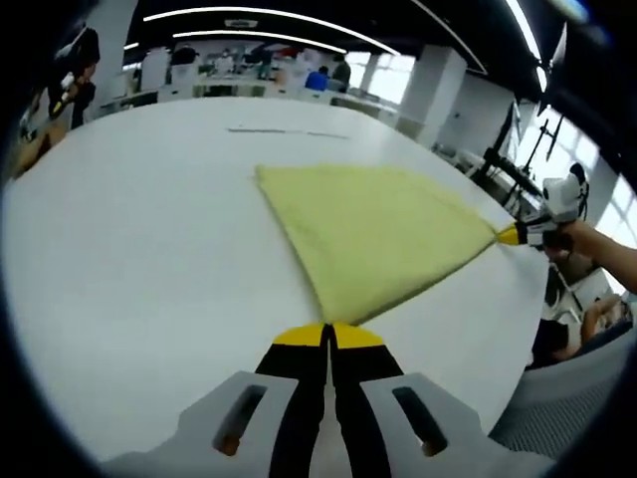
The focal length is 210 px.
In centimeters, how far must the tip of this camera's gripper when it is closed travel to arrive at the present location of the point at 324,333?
2.2

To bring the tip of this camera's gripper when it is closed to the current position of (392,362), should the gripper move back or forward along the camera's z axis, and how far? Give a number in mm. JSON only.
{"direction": "back", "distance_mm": 56}

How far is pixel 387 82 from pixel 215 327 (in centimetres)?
587.3

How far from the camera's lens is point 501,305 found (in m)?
0.179

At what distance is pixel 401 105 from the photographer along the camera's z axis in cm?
377.9

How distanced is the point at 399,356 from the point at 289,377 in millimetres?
93

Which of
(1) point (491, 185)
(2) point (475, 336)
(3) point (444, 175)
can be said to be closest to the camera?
(2) point (475, 336)

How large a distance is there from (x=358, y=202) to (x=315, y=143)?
0.713 feet

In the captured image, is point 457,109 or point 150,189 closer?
point 150,189

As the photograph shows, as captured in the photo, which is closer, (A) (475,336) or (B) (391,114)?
(A) (475,336)

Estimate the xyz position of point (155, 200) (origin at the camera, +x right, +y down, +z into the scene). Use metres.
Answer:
(-0.186, -0.036, 0.170)

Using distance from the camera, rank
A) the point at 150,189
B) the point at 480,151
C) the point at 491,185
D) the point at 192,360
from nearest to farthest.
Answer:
the point at 192,360 < the point at 150,189 < the point at 491,185 < the point at 480,151

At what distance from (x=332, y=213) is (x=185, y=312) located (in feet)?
0.532

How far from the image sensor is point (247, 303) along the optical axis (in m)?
0.127

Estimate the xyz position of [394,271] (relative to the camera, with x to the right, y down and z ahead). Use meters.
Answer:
(0.059, 0.033, 0.179)

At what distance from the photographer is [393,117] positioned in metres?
2.671

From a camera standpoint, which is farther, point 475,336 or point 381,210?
point 381,210

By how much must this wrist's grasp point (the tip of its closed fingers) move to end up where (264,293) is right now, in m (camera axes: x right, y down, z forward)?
(-0.041, -0.010, 0.012)

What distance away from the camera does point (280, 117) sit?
0.522 metres

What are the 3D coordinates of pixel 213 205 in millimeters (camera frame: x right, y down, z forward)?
(-114, -28, 188)

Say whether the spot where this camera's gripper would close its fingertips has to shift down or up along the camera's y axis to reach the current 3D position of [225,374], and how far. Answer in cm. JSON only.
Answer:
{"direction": "down", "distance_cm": 2.8}

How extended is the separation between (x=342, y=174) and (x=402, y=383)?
0.915 feet

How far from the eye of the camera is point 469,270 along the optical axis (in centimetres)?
21.2

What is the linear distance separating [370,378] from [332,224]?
0.154 meters

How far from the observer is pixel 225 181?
225 millimetres

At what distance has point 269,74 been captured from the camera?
165.25 inches

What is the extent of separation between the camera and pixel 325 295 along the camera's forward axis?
0.473ft
